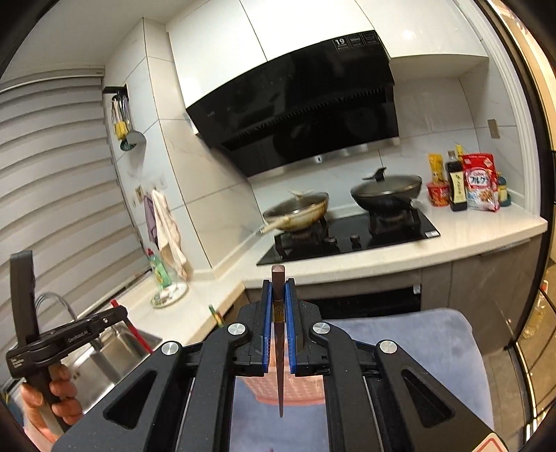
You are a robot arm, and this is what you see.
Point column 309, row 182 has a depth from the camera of 121.2 cm.
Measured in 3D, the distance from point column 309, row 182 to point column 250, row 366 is 121.4 cm.
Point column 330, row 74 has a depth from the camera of 63.6 cm.
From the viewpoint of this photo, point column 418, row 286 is 62.3 cm away.
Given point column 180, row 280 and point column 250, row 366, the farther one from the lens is point column 180, row 280.
